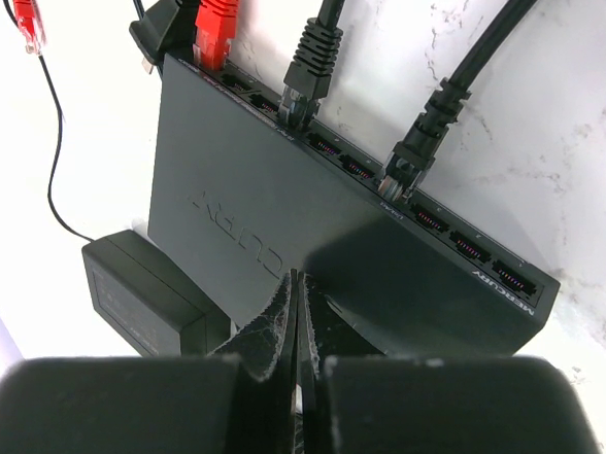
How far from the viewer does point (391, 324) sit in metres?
0.131

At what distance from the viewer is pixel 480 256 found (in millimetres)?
114

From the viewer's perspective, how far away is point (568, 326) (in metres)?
0.121

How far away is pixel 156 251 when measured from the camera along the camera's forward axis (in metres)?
0.264

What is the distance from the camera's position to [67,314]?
0.480 meters

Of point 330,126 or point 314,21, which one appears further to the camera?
point 330,126

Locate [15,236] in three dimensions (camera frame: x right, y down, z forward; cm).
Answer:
(-36.4, 1.2, 50.6)

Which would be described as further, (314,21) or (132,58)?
(132,58)

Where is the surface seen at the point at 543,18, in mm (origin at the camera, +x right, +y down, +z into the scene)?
(60, -52, 99)

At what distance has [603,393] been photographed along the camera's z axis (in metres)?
0.122

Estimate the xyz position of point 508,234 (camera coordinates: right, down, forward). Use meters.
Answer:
(0.063, 0.002, 0.123)

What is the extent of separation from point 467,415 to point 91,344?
0.514 metres

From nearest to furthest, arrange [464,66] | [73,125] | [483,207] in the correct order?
[464,66], [483,207], [73,125]

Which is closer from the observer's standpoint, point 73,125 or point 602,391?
point 602,391

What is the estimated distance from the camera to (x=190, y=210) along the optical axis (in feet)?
0.596

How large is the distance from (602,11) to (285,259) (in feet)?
0.379

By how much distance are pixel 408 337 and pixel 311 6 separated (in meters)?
0.116

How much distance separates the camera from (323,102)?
0.148 meters

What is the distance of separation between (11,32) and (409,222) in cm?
34.0

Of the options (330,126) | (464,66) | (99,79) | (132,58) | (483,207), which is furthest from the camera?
(99,79)

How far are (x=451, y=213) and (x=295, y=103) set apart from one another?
6.2cm

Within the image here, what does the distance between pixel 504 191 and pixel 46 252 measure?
477 millimetres

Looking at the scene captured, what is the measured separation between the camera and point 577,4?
0.094m
